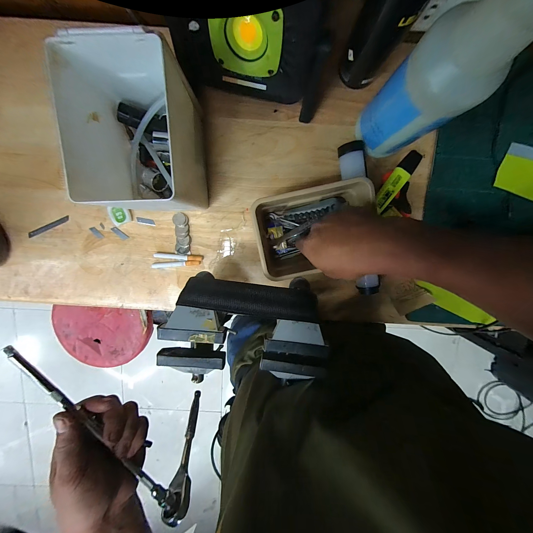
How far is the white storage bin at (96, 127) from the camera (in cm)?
29.7
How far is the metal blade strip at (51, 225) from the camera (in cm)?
39.1
